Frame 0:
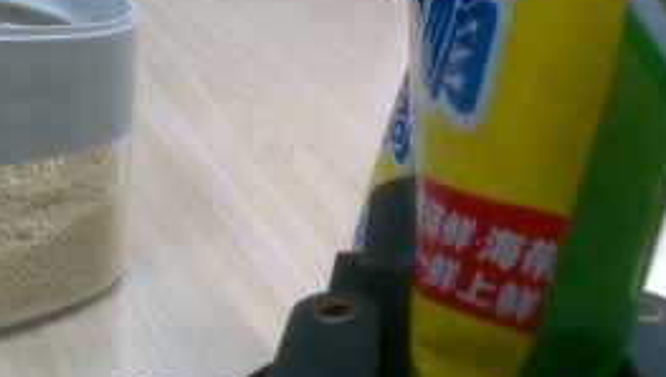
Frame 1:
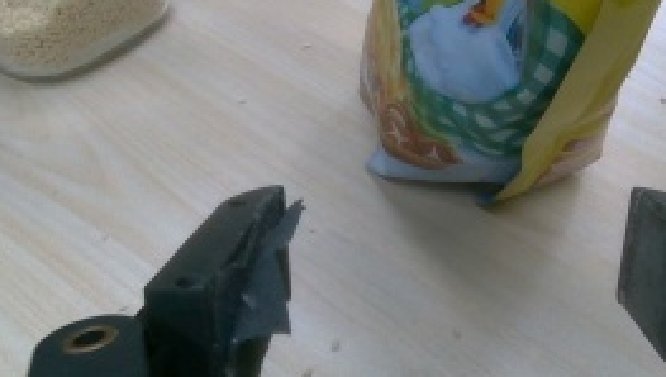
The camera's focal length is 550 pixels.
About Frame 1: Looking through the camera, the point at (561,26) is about 95 millimeters away.
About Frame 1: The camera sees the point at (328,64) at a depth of 219 millimeters.
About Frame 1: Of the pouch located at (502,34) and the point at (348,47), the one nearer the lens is the pouch located at (502,34).
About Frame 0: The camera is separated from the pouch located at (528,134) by 50 millimeters.
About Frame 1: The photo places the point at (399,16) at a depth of 146 millimeters.
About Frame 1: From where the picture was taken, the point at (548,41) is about 99 millimeters away.
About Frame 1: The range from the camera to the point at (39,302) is 161 millimeters.
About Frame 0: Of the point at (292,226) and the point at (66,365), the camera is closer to the point at (66,365).
